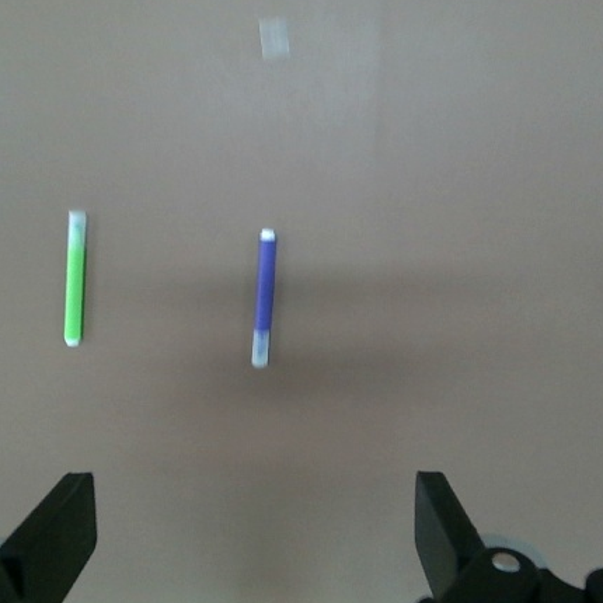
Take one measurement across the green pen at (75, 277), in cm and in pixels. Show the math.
Real size ≈ 13.6 cm
Edge pixels: (72, 347), (78, 211)
Size in pixels = √((78 - 72)² + (347 - 211)²) = 136 px
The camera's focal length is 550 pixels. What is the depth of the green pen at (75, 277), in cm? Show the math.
Depth = focal length · real size / size in pixels = 550 · 13.6 / 136 = 55.0 cm
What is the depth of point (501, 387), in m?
0.544
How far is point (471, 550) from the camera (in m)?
0.114
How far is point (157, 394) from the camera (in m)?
0.557
